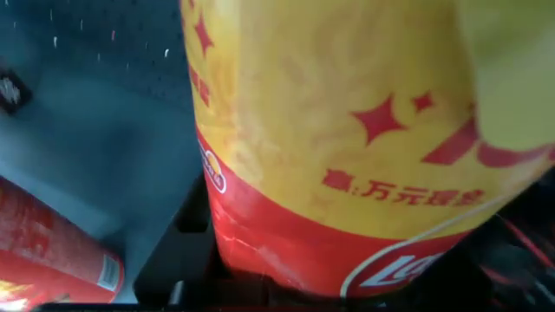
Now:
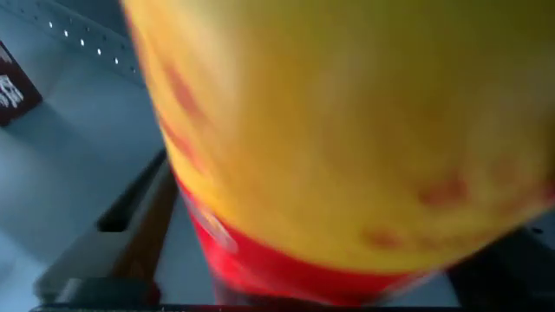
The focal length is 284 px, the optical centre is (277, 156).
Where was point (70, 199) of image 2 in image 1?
[66, 154]
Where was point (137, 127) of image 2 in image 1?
[105, 106]
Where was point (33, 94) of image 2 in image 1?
[25, 91]
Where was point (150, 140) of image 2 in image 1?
[115, 114]
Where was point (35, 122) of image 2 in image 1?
[32, 111]
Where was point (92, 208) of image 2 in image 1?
[81, 158]
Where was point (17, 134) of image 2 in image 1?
[21, 120]
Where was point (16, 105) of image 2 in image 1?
[16, 100]
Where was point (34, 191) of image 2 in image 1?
[41, 153]
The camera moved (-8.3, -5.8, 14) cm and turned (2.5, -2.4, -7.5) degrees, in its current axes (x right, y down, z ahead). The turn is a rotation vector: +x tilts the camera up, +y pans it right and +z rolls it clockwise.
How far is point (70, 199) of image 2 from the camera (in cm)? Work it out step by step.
Match in image 1: (66, 154)
Lens distortion: small
With the camera's turn undone = (66, 154) rotated by (-2.5, 2.4, 7.5) degrees = (85, 140)
Disparity in y = 140 - 199 = -59 px
Pixels from centre = 140 - 156 = -16 px
Depth = (focal length * move down - pixels from centre * move ahead) / disparity = (284 * (-5.8) - (-16) * 14) / (-59) = (-1647.2 - (-224)) / (-59) = -1423.2 / (-59) = 24.1 cm
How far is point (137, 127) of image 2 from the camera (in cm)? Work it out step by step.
Match in image 1: (105, 106)
Lens distortion: small
With the camera's turn undone = (105, 106) rotated by (-2.5, 2.4, 7.5) degrees = (129, 99)
Disparity in y = 99 - 127 = -28 px
Pixels from centre = 99 - 156 = -57 px
Depth = (focal length * move down - pixels from centre * move ahead) / disparity = (284 * (-5.8) - (-57) * 14) / (-28) = (-1647.2 - (-798)) / (-28) = -849.2 / (-28) = 30.3 cm
